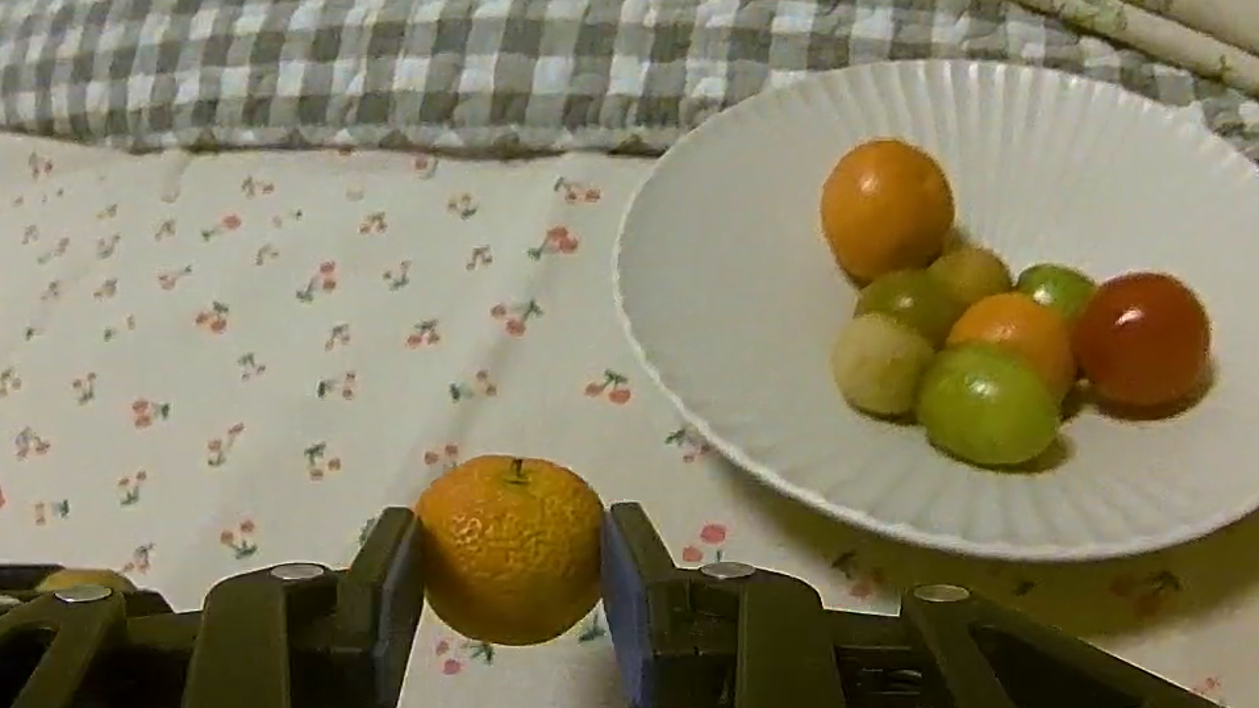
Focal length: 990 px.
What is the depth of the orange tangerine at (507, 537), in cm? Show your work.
Physical size: about 2.7 cm
Edge pixels: (502, 644), (511, 456)
Apparent size = sqrt((511 - 502)^2 + (644 - 456)^2) = 188 px
Distance = focal length * physical size / apparent size = 990 * 2.7 / 188 = 14.2 cm
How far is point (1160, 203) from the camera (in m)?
0.26
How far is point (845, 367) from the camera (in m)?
0.24
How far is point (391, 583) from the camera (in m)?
0.11
